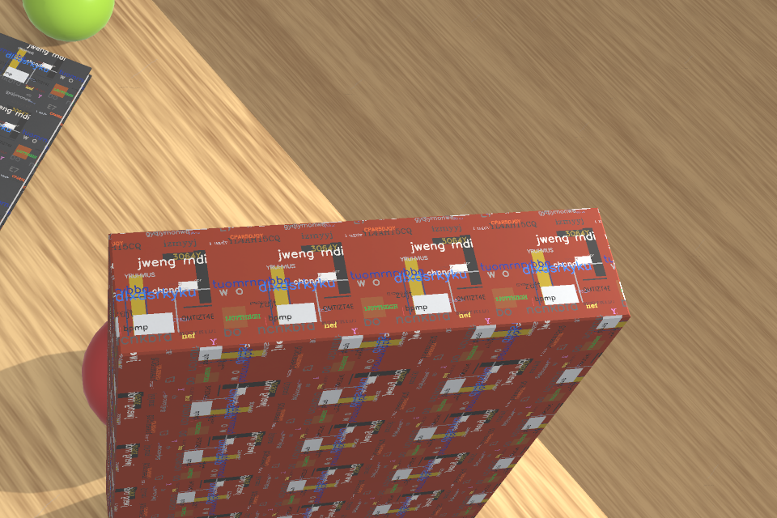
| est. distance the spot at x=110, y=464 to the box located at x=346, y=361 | 177 mm |
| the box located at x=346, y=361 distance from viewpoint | 485 mm |
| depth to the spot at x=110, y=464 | 604 mm |
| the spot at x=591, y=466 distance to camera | 1818 mm |
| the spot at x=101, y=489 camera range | 709 mm |
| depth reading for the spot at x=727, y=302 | 2010 mm |
